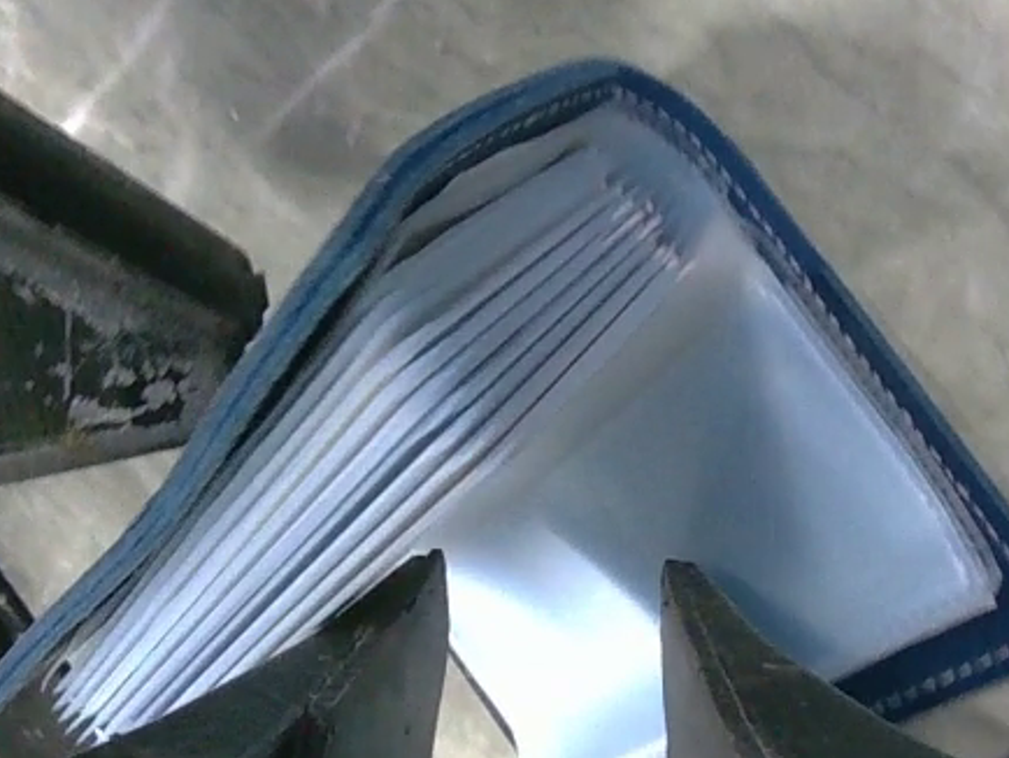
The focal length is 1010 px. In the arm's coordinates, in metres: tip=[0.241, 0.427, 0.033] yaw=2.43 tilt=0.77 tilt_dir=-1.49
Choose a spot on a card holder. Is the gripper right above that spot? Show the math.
Card holder: at (470, 384)
Spot straight below the gripper: (610, 538)
Offset right in the image ~ 0.009 m (measured in the arm's xy plane; from this camera angle, the point appears left of the landing spot)
Offset up in the image ~ 0.037 m
Image right, in the arm's axes = (cos(yaw), sin(yaw)) = (cos(2.43), sin(2.43)) = (-0.757, 0.653)
Image up, in the arm's axes = (-sin(yaw), cos(yaw)) = (-0.653, -0.757)
Move = offset right * image right + offset up * image up = 0.009 * (-0.757, 0.653) + 0.037 * (-0.653, -0.757) = (-0.031, -0.022) m
Goal = tip + move = (0.241, 0.427) + (-0.031, -0.022) = (0.210, 0.405) m
Distance to move = sqrt((-0.031)**2 + (-0.022)**2) = 0.038 m
Lined up (within 0.02 m)? 0.038 >= 0.02, so no
